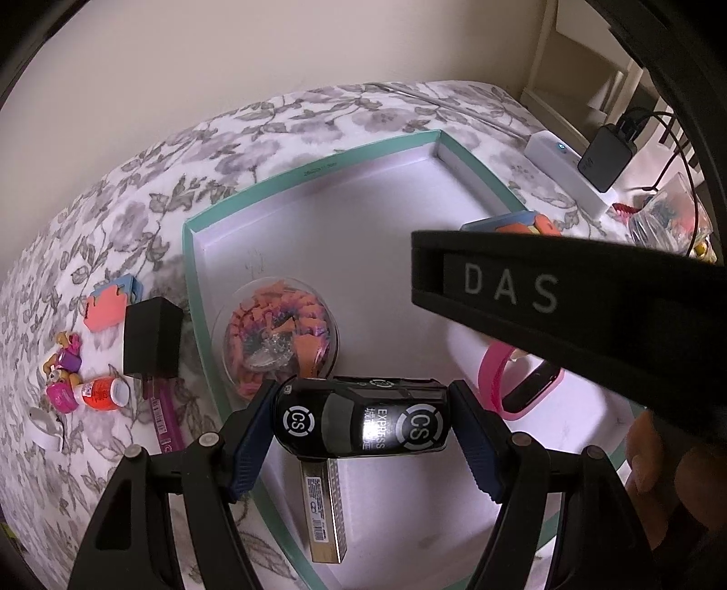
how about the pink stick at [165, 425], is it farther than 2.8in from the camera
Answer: yep
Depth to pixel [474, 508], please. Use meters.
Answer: approximately 0.123m
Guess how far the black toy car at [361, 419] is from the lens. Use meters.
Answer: approximately 0.094m
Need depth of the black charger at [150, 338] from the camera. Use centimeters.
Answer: approximately 14.3cm
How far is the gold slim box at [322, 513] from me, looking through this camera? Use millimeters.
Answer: approximately 110mm
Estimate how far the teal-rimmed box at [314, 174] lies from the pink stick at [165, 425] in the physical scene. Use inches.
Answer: approximately 8.3in
